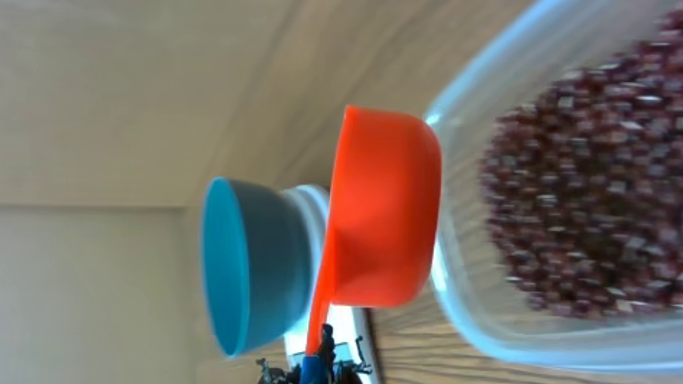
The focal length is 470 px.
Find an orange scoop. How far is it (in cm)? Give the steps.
Position in the image: (376, 260)
Edges: (326, 229), (433, 246)
Apparent size = √((433 − 326)² + (246 − 229)²) = 108 px
Actual size ≈ 3.0 cm
Depth = focal length × actual size / apparent size = 470 × 3.0 / 108 = 13.1 cm
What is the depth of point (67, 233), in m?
1.087
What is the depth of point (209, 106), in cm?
72.6
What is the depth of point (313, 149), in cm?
49.3
